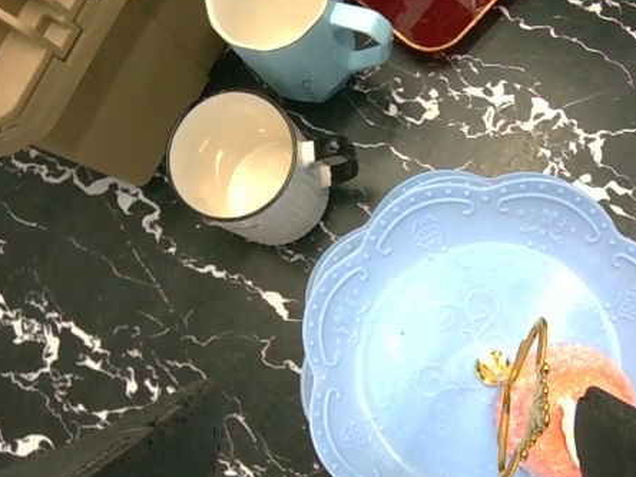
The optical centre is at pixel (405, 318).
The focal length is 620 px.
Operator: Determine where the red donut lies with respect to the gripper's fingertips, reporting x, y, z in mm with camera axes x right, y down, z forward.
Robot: 69, 1, 83
